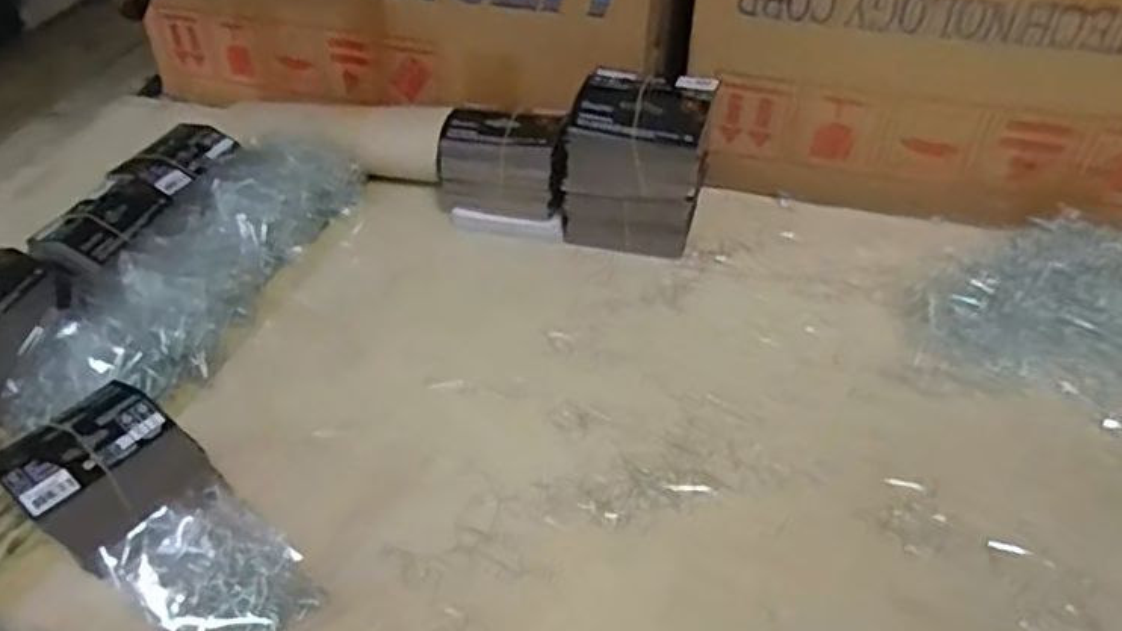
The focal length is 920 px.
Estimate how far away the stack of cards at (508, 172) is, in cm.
81.1
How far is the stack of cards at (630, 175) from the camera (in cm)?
74.8
